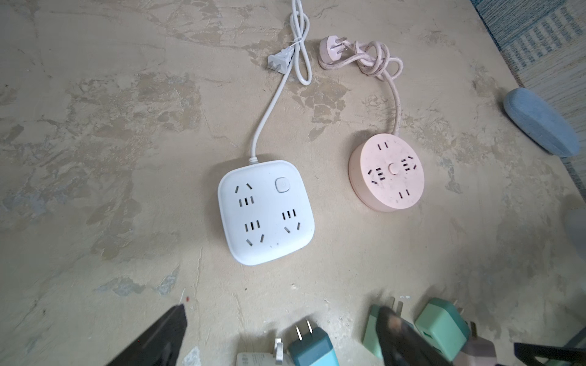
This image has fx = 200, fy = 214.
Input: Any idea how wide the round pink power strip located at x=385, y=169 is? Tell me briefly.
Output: Around 10.7 centimetres across.
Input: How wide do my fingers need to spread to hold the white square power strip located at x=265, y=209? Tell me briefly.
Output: Somewhere near 9.7 centimetres.
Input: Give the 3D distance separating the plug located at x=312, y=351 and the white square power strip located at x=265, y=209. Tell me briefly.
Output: Approximately 13.7 centimetres.
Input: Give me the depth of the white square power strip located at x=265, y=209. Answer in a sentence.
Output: Its depth is about 22.2 centimetres.
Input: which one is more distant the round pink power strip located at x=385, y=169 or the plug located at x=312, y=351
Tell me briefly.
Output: Looks like the round pink power strip.
